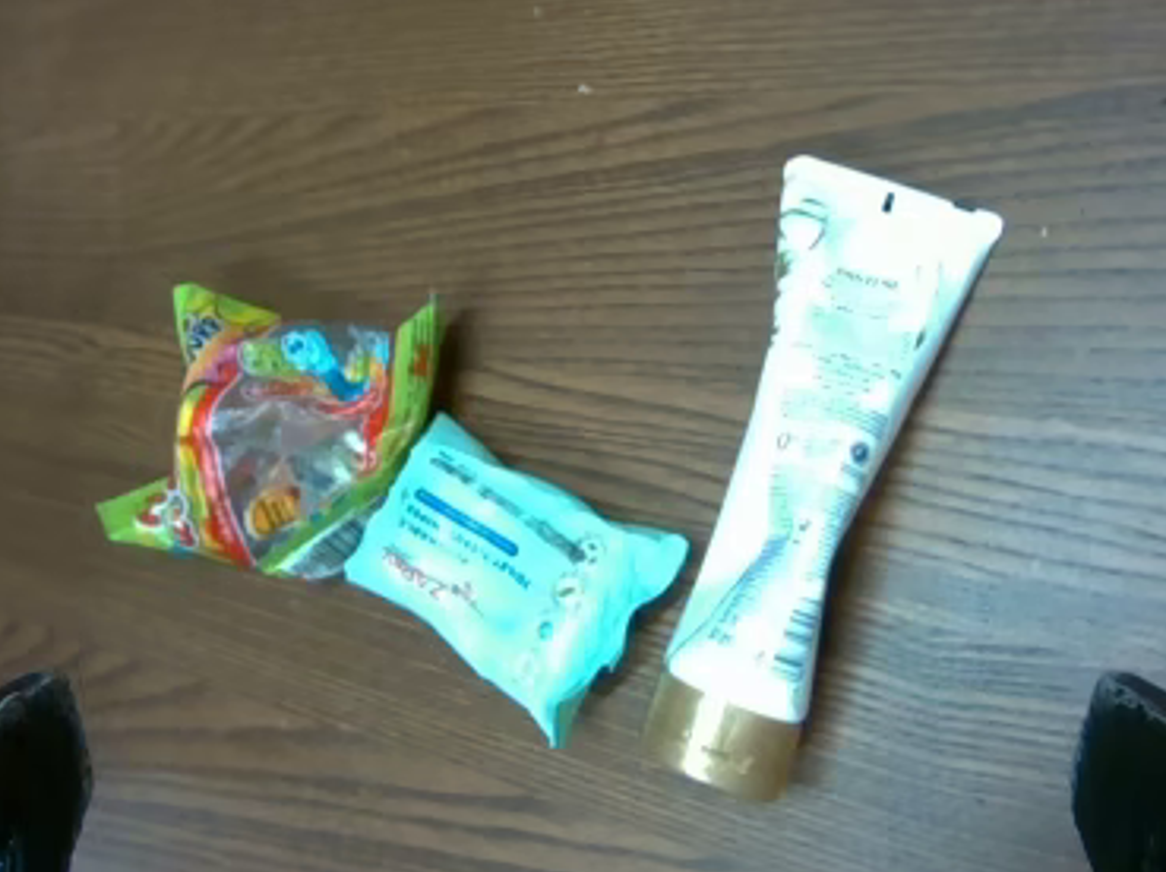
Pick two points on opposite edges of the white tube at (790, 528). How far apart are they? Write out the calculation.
True size ≈ 20.8 cm
Edges: (711, 781), (898, 184)
Size in the image = sqrt((898 - 711)^2 + (781 - 184)^2) = 626 px
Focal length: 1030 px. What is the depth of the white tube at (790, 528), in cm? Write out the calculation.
Depth = focal length * true size / size in the image = 1030 * 20.8 / 626 = 34.2 cm
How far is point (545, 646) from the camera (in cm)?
36.5
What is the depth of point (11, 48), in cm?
68.0
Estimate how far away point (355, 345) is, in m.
0.44
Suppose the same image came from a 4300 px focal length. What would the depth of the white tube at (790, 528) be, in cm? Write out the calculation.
Depth = focal length * true size / size in the image = 4300 * 20.8 / 626 = 142.9 cm
